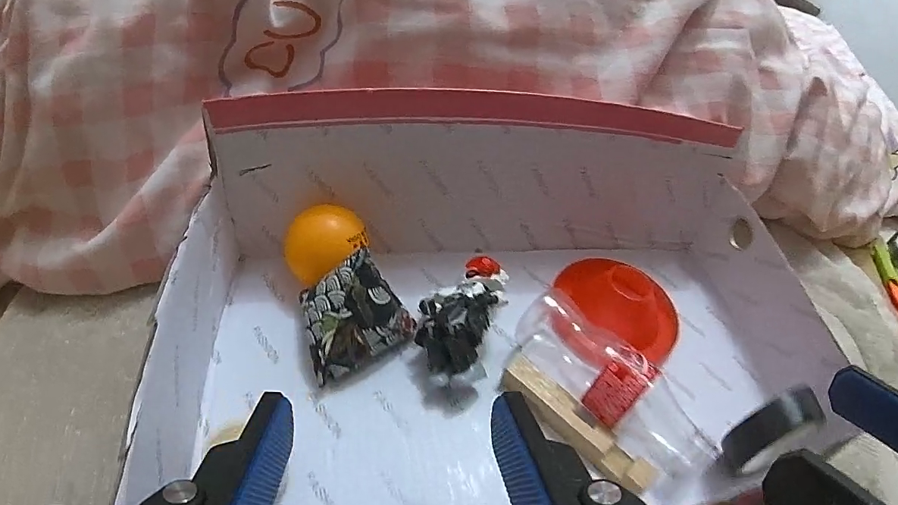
> What distance separates the patterned pouch at pixel (353, 330) from the camera?
[1] 6.4 in
[2] 3.2 in
1
> Pick the nearer of the orange ball at pixel (326, 243) and the tape at pixel (774, 436).
[1] the tape
[2] the orange ball
1
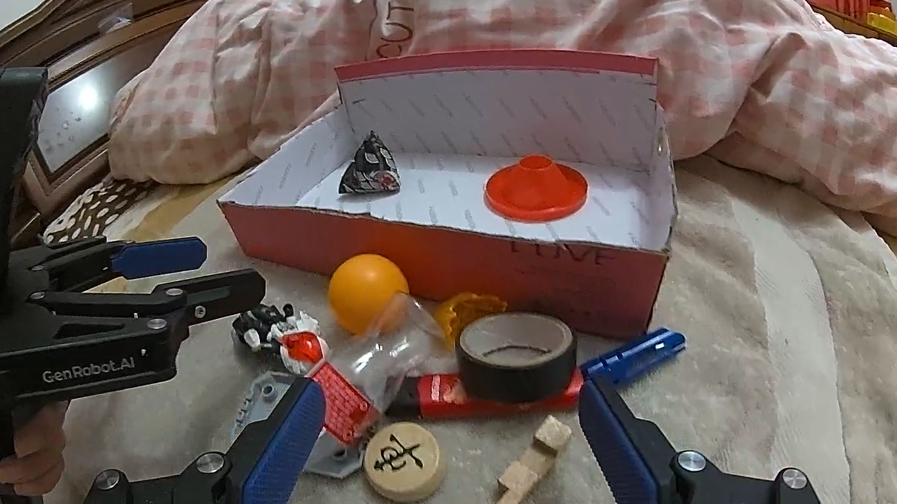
> What distance separates the dark patterned pouch at pixel (368, 166) from the camera?
[1] 3.3 in
[2] 6.0 in
[3] 11.1 in
3
> Pick the nearer of the orange-red disc at pixel (537, 195) and the red flat packet at pixel (447, 395).
[1] the red flat packet
[2] the orange-red disc
1
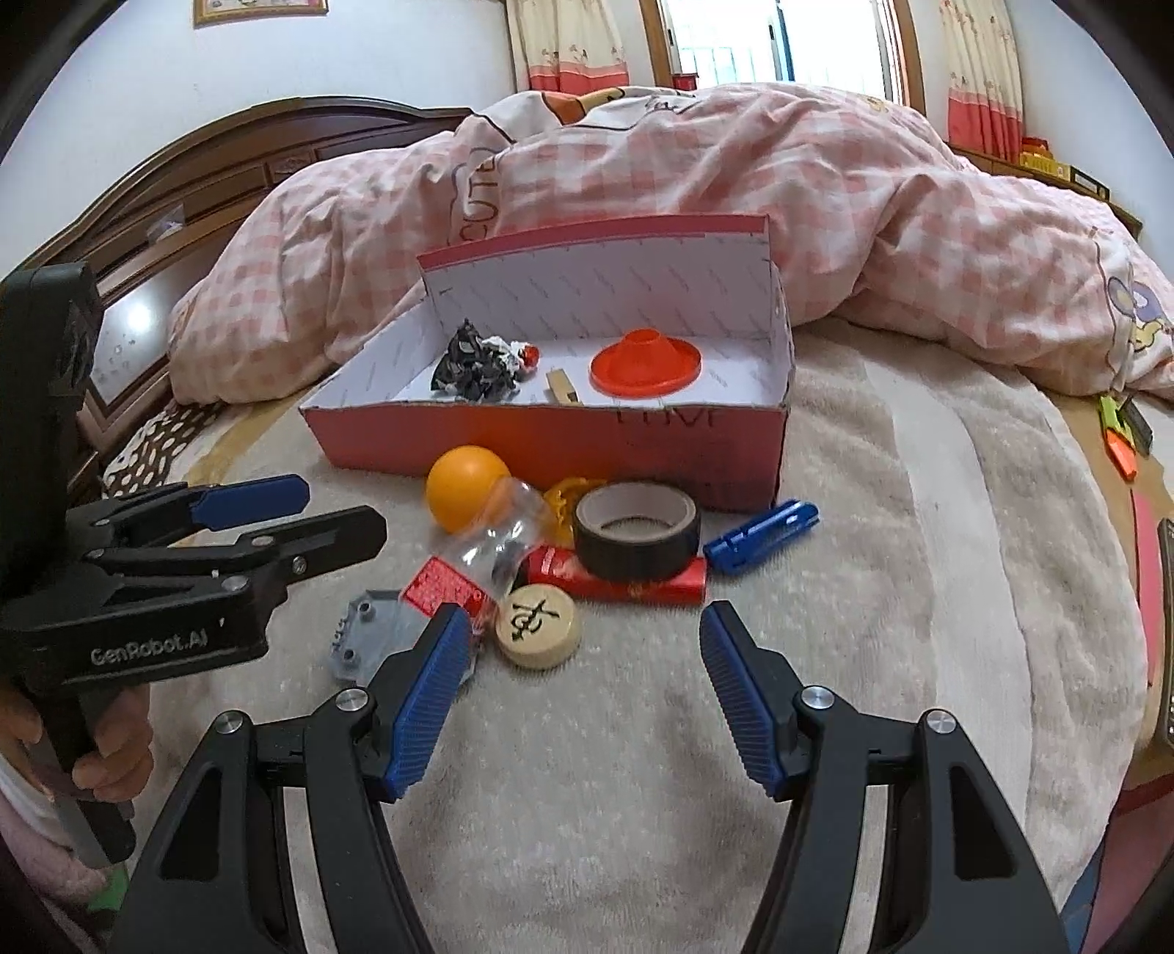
> What distance separates the wooden disc at pixel (538, 628) from the camera?
[1] 5.9 in
[2] 2.9 in
1
> Pick the nearer of the tape roll at pixel (637, 540) and the red cone at pixel (646, 366).
[1] the tape roll
[2] the red cone
1
